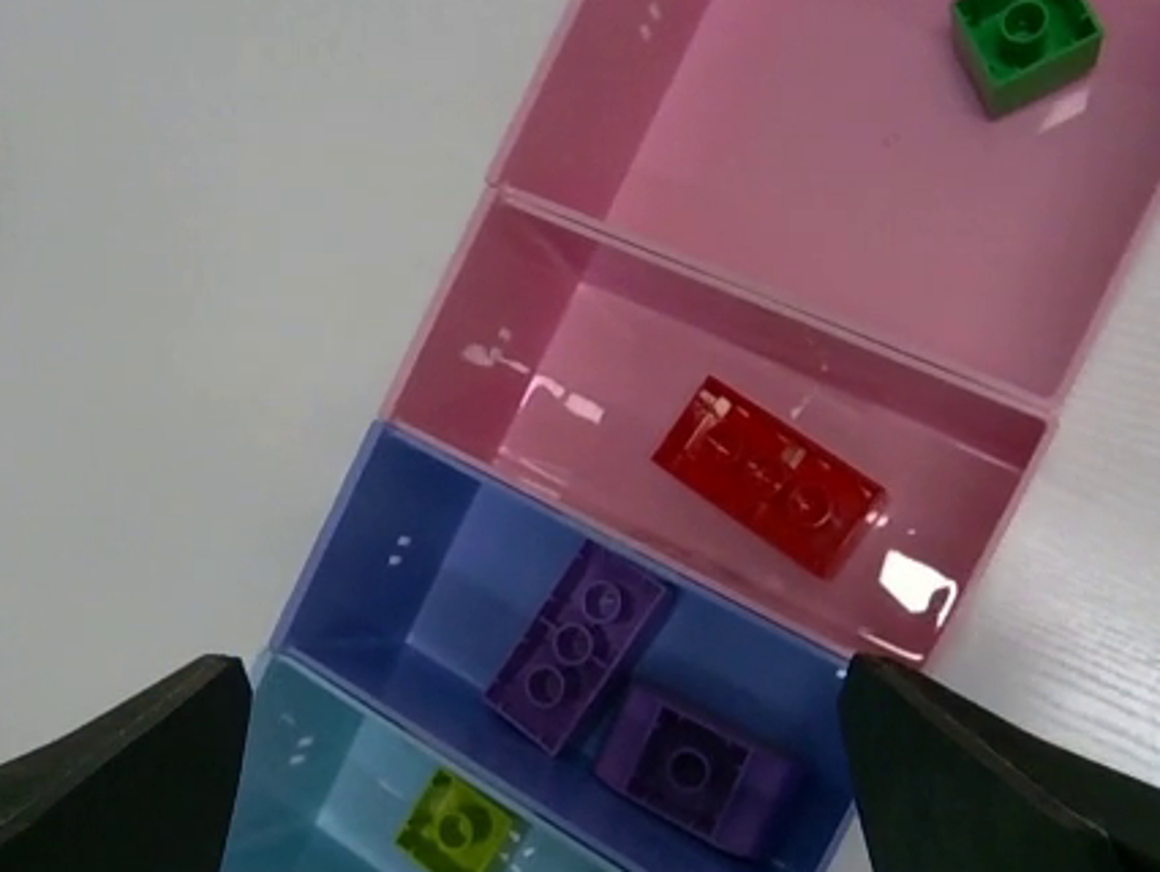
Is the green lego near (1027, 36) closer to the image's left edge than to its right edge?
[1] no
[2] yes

1

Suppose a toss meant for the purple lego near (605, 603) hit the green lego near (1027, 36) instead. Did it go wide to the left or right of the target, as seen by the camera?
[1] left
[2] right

2

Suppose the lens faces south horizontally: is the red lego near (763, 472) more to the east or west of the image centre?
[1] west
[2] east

1

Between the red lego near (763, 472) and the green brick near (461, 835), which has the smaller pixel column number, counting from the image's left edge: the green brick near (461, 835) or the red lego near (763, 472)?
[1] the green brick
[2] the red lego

1

